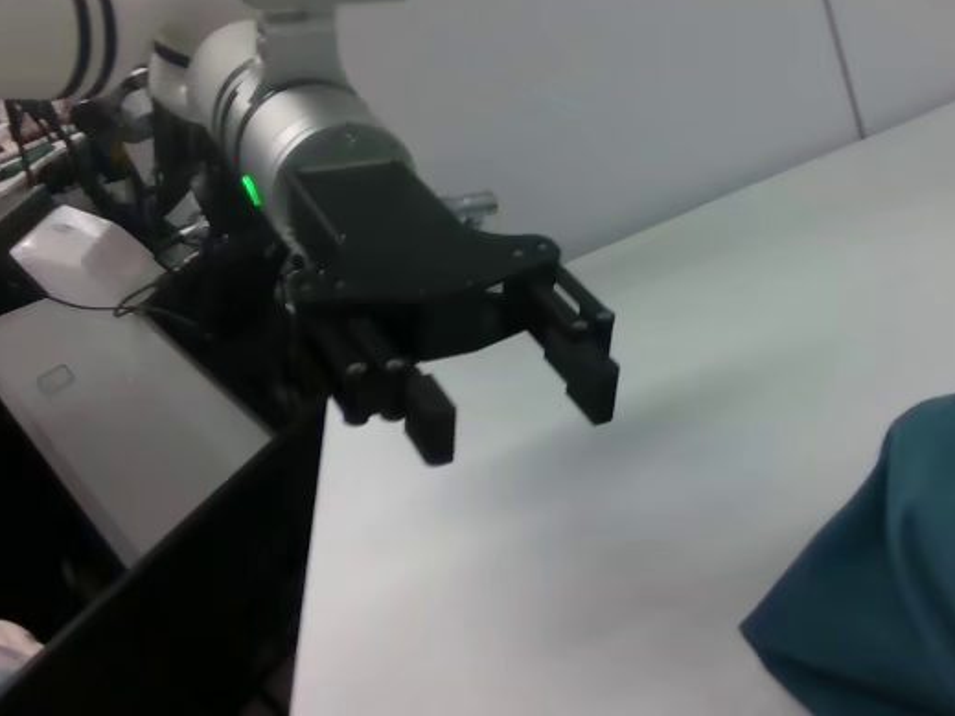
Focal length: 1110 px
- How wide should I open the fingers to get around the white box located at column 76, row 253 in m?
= 0.16
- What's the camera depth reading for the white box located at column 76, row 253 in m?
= 1.64
